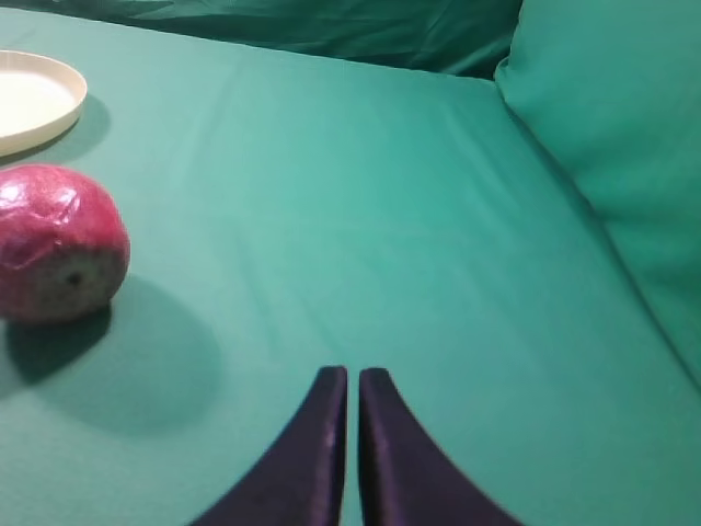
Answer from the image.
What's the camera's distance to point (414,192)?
approximately 44.0 centimetres
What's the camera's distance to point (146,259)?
approximately 33.1 centimetres
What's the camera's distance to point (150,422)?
approximately 24.7 centimetres
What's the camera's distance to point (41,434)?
approximately 23.5 centimetres
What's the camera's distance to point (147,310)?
approximately 29.9 centimetres
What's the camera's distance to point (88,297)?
approximately 25.7 centimetres
